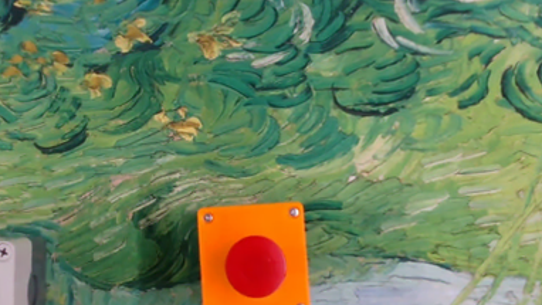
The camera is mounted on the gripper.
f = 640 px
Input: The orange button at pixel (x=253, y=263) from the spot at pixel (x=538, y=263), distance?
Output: Straight line: 9.4 in.
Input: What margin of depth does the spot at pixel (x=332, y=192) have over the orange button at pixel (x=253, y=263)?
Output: About 3.7 in.
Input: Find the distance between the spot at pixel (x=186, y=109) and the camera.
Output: About 19.7 in.
